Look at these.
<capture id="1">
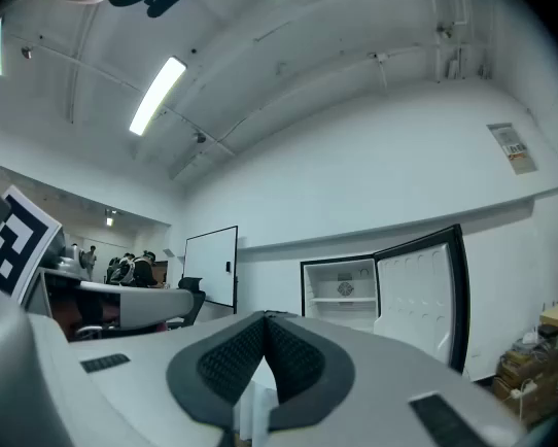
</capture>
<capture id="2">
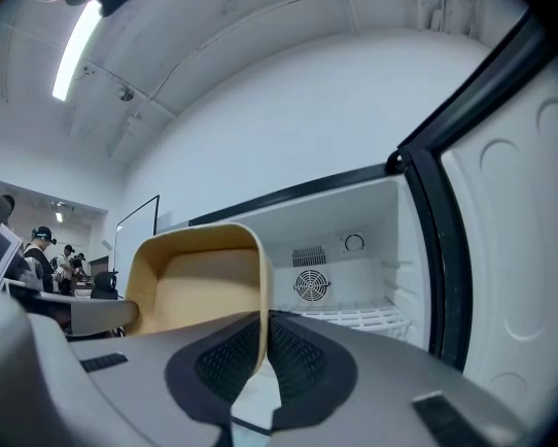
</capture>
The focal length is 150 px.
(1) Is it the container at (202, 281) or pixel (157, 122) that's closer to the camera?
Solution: the container at (202, 281)
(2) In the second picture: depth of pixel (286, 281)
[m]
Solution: ~0.41 m
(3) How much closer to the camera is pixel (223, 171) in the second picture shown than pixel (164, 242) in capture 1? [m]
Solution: 1.93 m
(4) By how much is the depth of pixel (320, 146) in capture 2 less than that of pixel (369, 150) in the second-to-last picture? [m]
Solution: 0.57 m
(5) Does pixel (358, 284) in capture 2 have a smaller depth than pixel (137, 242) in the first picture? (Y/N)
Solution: Y
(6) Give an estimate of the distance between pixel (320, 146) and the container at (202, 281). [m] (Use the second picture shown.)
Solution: ~0.81 m
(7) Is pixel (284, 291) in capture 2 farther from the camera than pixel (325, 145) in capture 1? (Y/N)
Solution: N
